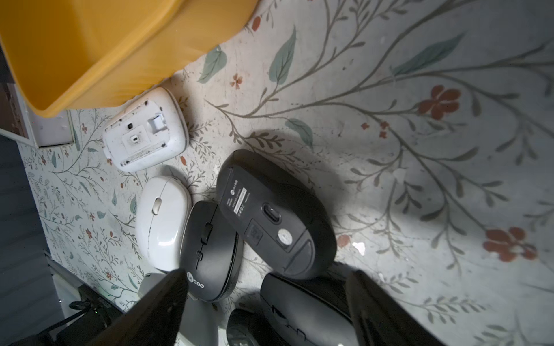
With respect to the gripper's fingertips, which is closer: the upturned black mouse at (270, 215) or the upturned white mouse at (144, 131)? the upturned black mouse
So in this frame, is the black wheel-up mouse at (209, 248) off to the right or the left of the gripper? left
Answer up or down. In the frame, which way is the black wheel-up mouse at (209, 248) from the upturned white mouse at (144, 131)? down
